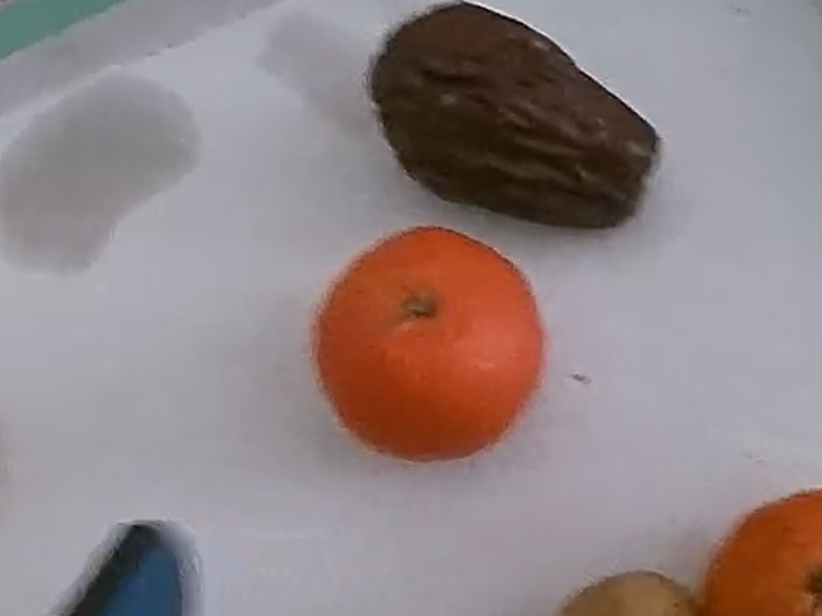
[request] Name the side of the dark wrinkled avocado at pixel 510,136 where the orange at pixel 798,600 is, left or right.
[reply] Right
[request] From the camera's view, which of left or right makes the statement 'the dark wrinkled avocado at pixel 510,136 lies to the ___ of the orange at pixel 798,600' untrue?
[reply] Right
